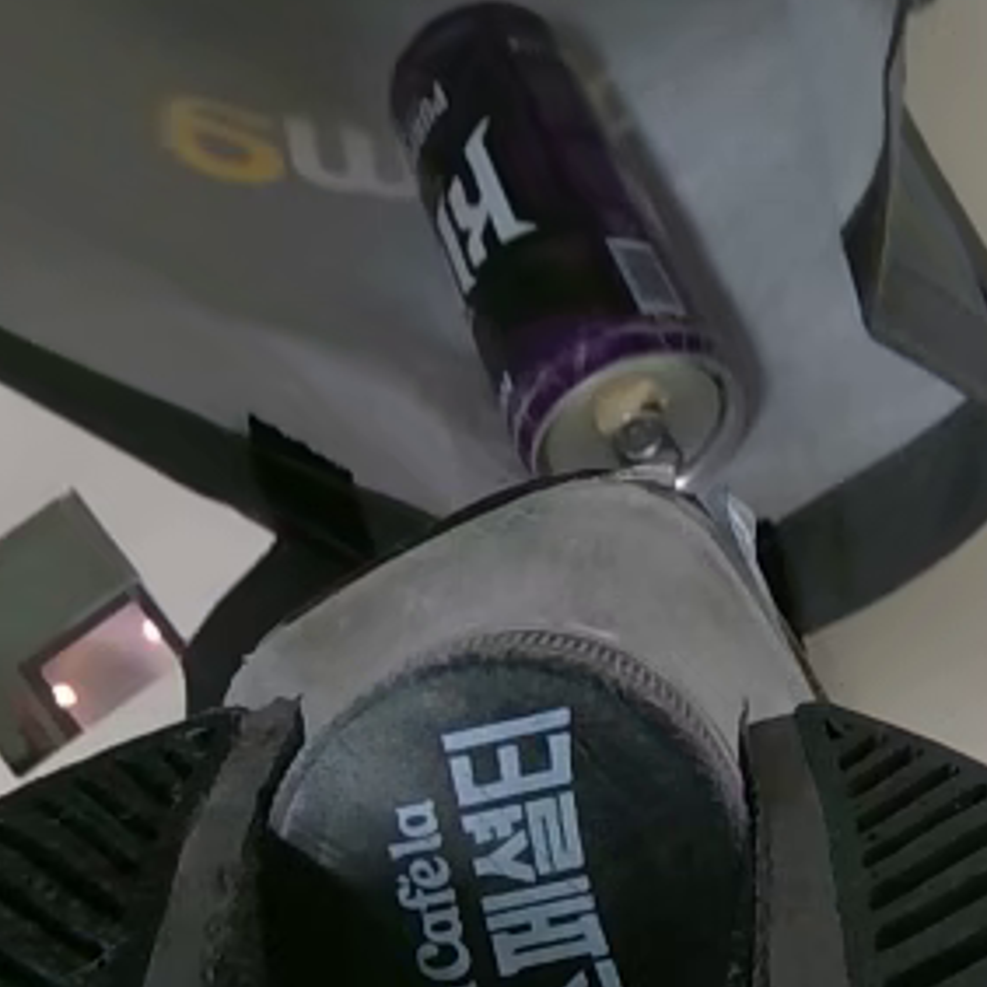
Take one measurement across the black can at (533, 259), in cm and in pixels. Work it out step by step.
Real size ~ 5.1 cm
Edges: (464, 295), (645, 204)
Size in pixels = sqrt((645 - 464)**2 + (295 - 204)**2) = 203 px
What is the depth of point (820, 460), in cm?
33.5
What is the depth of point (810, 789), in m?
0.10
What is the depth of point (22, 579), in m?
0.40
